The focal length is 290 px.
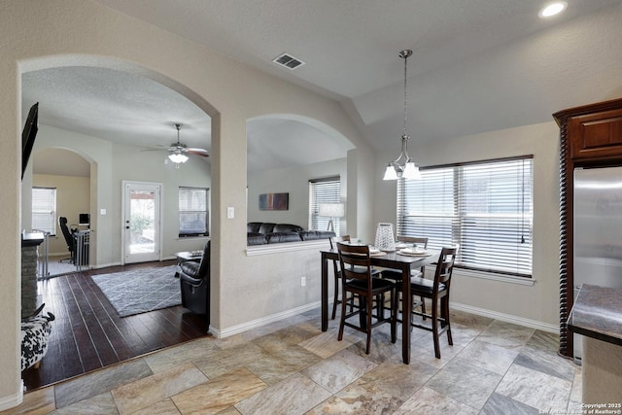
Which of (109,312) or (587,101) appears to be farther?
(109,312)

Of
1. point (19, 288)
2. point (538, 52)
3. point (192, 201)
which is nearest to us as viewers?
point (19, 288)

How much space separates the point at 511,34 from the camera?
8.65ft

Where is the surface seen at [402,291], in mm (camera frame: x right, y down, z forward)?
(854, 777, 2672)

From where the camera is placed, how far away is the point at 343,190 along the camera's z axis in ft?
18.9

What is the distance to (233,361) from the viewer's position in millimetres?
2594

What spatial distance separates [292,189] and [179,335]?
436 centimetres

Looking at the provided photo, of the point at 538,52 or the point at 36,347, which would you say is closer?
the point at 36,347

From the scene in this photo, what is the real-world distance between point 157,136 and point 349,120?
4.36 meters

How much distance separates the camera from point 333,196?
6.07 meters

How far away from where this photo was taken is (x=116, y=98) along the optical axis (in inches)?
164

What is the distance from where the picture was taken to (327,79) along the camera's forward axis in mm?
3527

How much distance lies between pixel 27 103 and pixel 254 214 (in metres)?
4.95

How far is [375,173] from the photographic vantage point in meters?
4.87

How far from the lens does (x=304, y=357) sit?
2670 millimetres

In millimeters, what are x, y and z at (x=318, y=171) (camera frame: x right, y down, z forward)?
(159, -785, 6273)

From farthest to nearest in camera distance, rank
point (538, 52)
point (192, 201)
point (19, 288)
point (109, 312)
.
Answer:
point (192, 201), point (109, 312), point (538, 52), point (19, 288)

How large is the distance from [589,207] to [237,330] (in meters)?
3.57

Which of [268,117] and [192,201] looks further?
[192,201]

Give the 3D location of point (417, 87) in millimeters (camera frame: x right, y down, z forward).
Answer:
(1311, -1473, 3539)

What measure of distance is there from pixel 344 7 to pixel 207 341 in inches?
131

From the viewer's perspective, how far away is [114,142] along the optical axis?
670 centimetres

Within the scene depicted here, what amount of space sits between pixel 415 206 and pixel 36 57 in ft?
14.6
